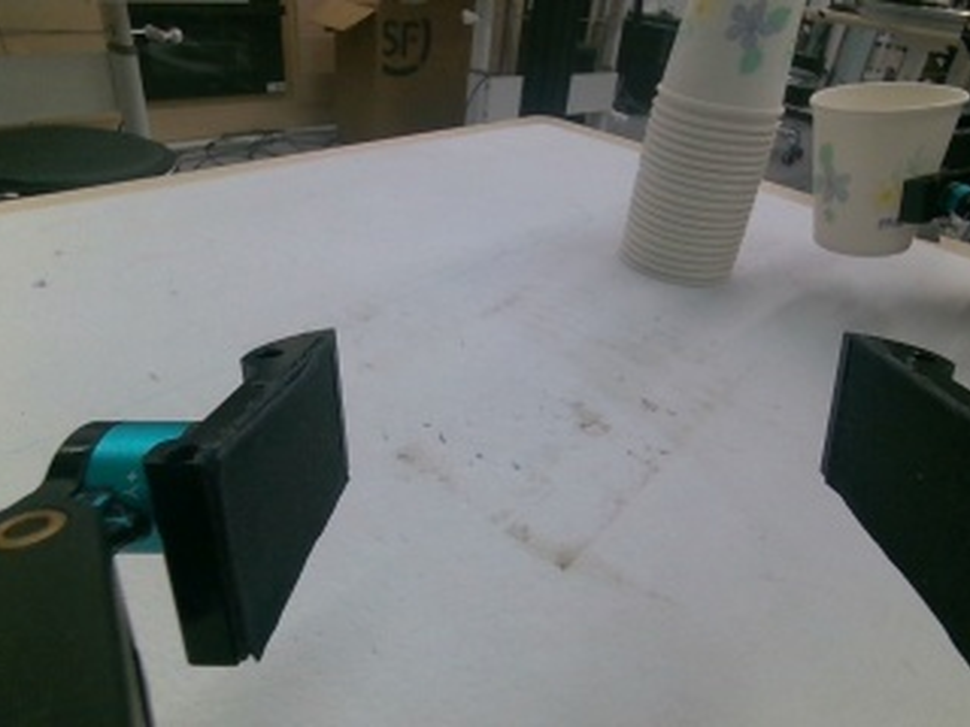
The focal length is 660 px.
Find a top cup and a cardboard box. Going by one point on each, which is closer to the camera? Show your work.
Top cup: pixel (735, 40), depth ≈ 33.1 cm
Cardboard box: pixel (404, 37), depth ≈ 244.1 cm
Depths: 33.1 < 244.1
Closer: top cup
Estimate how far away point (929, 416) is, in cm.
8.3
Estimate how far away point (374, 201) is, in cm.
44.7
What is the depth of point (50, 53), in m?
1.63
